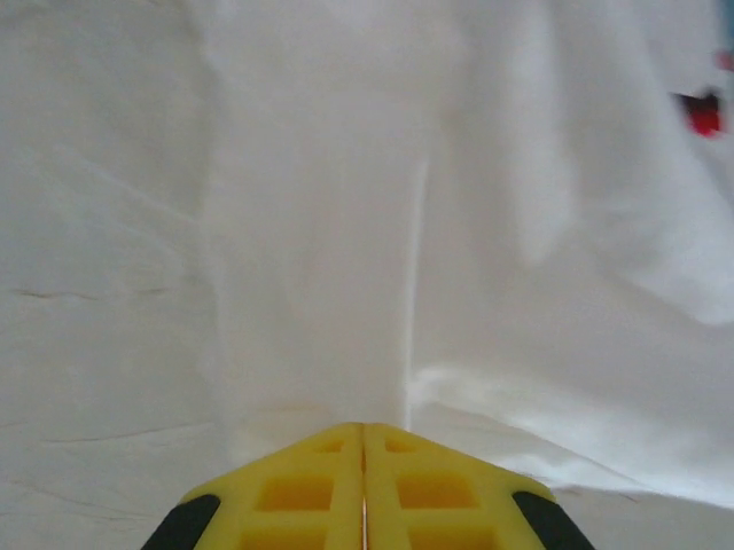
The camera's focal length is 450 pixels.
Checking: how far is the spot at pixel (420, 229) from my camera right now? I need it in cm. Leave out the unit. 15
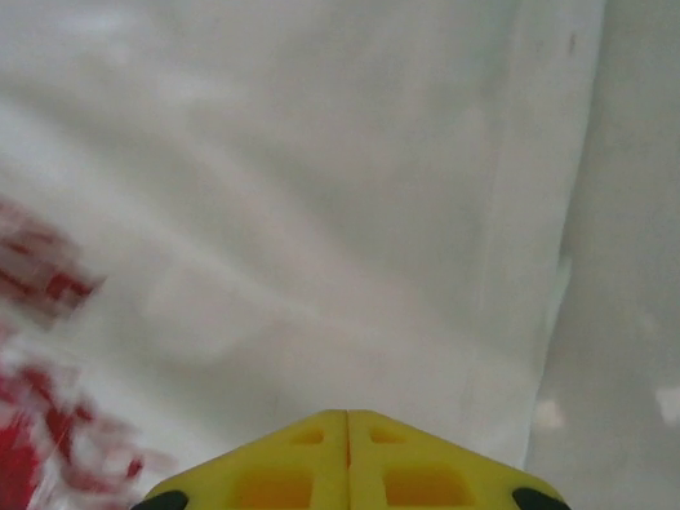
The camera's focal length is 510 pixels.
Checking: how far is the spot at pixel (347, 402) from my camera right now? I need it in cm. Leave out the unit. 18
